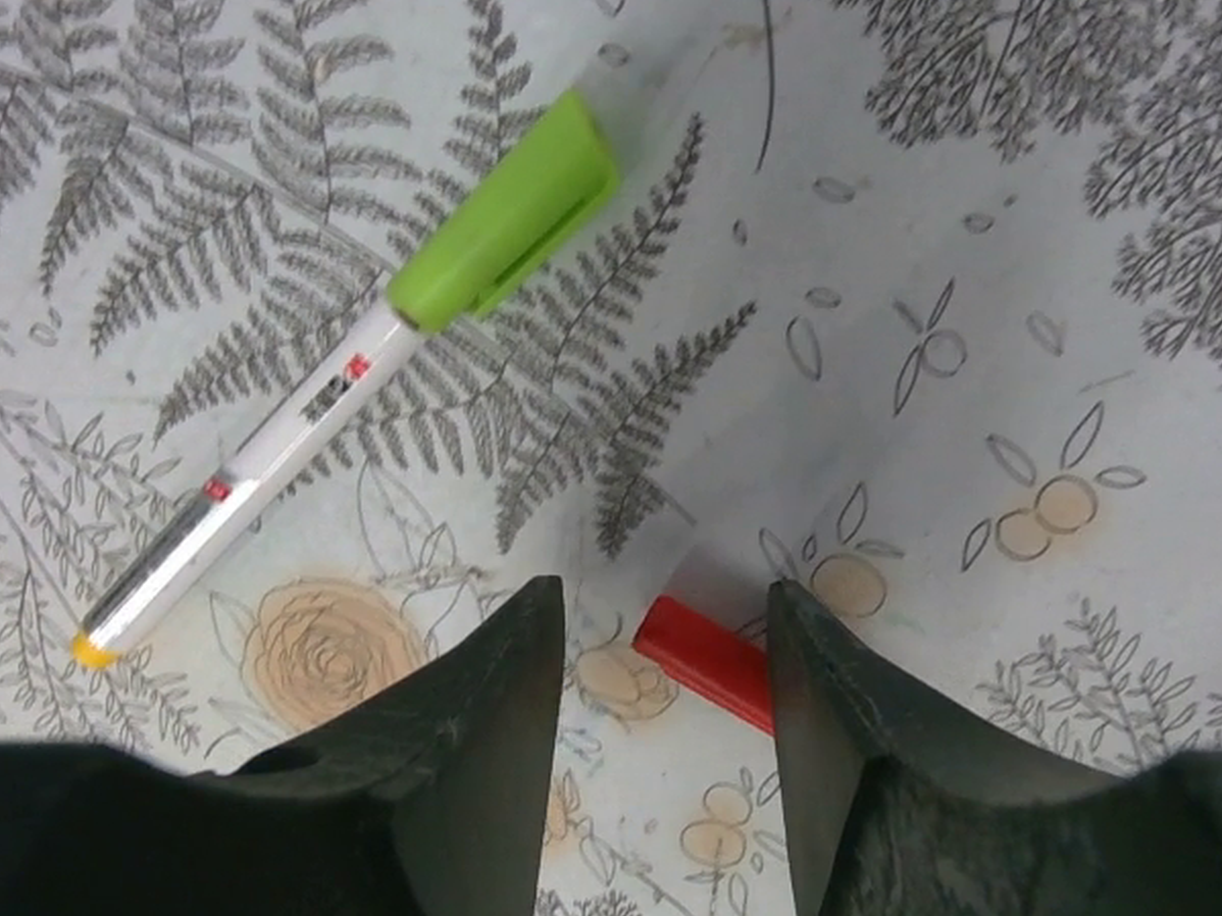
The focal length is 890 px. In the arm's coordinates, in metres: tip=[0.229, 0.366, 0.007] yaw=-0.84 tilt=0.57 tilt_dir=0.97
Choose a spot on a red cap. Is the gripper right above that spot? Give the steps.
Red cap: at (706, 657)
Going straight down, the gripper lands at: (669, 579)
Gap right in the picture ≈ 0.008 m
Gap up in the picture ≈ -0.011 m
Picture right, in the arm's axes = (cos(yaw), sin(yaw)) = (cos(-0.84), sin(-0.84)) = (0.667, -0.745)
Picture up, in the arm's axes = (-sin(yaw), cos(yaw)) = (0.745, 0.667)
Move = gap right × picture right + gap up × picture up = 0.008 × (0.667, -0.745) + (-0.011) × (0.745, 0.667) = (-0.003, -0.013) m
Target = tip + move = (0.229, 0.366) + (-0.003, -0.013) = (0.226, 0.353) m
Length of the move = √((-0.003)² + (-0.013)²) = 0.013 m
Lined up (within 0.02 m)? 0.013 < 0.02, so yes
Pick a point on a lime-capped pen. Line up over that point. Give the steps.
Lime-capped pen: at (549, 184)
Going straight down, the gripper lands at: (669, 579)
Gap right in the picture ≈ -0.015 m
Gap up in the picture ≈ 0.066 m
Picture right, in the arm's axes = (cos(yaw), sin(yaw)) = (cos(-0.84), sin(-0.84)) = (0.667, -0.745)
Picture up, in the arm's axes = (-sin(yaw), cos(yaw)) = (0.745, 0.667)
Move = gap right × picture right + gap up × picture up = -0.015 × (0.667, -0.745) + 0.066 × (0.745, 0.667) = (0.039, 0.055) m
Target = tip + move = (0.229, 0.366) + (0.039, 0.055) = (0.268, 0.421) m
Length of the move = √(0.039² + 0.055²) = 0.067 m
Lined up before moving (within 0.02 m)? 0.067 ≥ 0.02, so no
